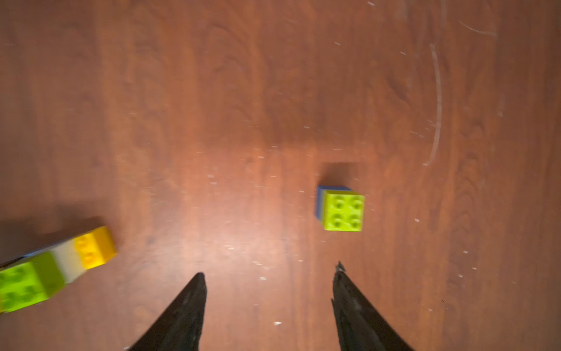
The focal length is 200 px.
If the arm is centered on the yellow brick at column 94, row 245 and needs to be centered on the lime green square plastic brick at column 343, row 202, does it move left or right in the camera view?
Right.
In a mirror-image copy of the picture, is the yellow brick at column 94, row 245 farther left than the lime green square plastic brick at column 343, row 202?
No.
